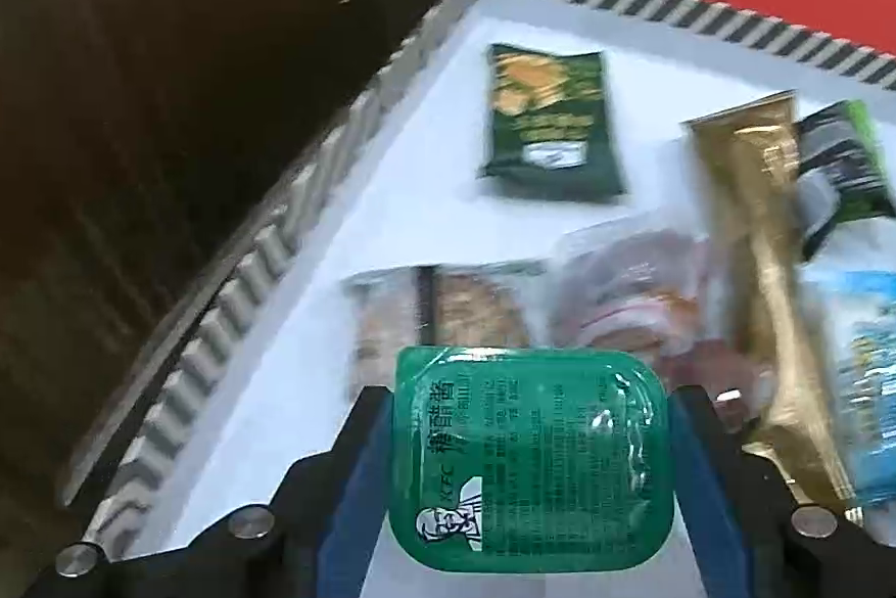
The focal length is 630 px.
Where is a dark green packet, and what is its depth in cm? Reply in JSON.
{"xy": [552, 125], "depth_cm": 24.2}
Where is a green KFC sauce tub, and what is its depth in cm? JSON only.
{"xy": [531, 462], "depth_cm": 10.7}
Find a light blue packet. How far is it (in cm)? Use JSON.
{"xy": [878, 385], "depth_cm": 16.6}
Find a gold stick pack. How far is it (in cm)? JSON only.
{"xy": [765, 273], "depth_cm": 17.5}
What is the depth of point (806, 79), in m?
0.274
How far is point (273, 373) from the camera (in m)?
0.180
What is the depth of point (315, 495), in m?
0.082
